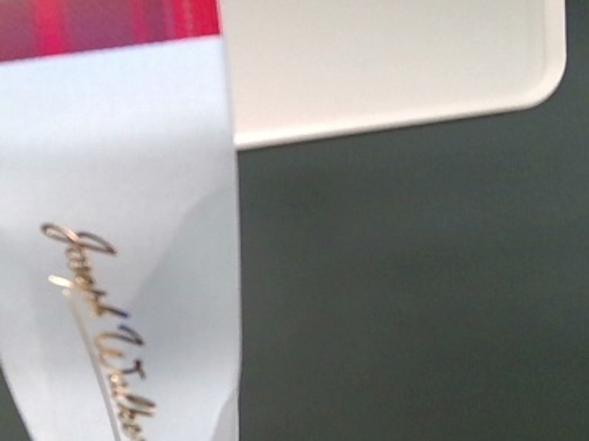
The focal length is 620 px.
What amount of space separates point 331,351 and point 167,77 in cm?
46.8

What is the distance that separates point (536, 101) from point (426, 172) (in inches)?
3.93

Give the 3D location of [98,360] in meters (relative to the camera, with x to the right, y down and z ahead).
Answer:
(-0.028, 0.020, 0.087)

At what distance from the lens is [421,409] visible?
55.0cm

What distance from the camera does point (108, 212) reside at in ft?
0.273

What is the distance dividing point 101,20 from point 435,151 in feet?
1.514

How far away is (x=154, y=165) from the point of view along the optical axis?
84mm

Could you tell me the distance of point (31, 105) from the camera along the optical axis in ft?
0.258

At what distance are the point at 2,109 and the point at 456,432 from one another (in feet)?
1.817

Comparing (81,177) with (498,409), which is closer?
(81,177)

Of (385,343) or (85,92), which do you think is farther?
(385,343)

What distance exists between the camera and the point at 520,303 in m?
0.553

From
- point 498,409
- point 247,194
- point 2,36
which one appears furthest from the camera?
point 498,409

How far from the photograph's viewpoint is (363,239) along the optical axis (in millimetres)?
521

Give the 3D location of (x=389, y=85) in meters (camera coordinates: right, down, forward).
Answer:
(0.072, -0.104, 0.511)

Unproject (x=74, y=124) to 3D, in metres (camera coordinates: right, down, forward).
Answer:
(-0.029, -0.013, 0.080)

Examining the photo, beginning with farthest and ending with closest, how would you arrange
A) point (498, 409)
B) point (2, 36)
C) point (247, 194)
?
point (498, 409)
point (247, 194)
point (2, 36)

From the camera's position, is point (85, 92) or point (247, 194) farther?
point (247, 194)

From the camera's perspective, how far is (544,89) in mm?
524

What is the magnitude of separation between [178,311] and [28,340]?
22 millimetres

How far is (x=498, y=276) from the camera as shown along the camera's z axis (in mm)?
545

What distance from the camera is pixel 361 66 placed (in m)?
0.507
